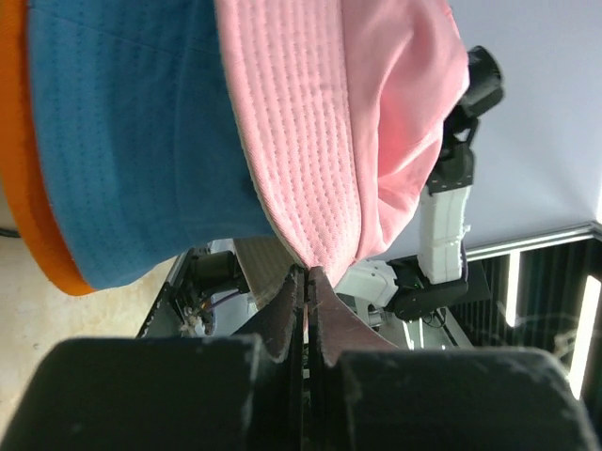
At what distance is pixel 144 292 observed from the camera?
0.41 meters

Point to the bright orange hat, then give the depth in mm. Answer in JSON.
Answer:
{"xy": [38, 225], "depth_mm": 150}

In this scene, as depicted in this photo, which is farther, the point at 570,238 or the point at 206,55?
the point at 570,238

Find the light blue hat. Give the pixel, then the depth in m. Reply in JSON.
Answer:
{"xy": [141, 141], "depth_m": 0.152}

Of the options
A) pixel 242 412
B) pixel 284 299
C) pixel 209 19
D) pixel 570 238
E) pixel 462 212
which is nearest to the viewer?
pixel 242 412

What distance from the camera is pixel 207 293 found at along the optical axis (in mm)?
553

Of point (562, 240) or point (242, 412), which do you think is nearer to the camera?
point (242, 412)

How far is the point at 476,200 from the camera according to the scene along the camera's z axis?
2.931ft

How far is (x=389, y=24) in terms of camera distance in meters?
0.14

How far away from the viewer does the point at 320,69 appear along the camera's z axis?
0.14m

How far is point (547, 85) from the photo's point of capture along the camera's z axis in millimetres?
786

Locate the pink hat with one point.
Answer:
(376, 122)

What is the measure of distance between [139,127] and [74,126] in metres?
0.02

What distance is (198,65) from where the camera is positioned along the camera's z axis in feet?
0.47

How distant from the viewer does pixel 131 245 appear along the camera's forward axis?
0.17 metres

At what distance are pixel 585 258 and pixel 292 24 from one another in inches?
130.96

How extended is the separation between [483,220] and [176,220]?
900 mm

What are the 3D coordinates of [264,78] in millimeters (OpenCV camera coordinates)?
(-13, -49, 120)

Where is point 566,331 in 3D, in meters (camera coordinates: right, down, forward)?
(2.154, 0.868, 2.997)

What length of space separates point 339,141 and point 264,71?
0.04 meters
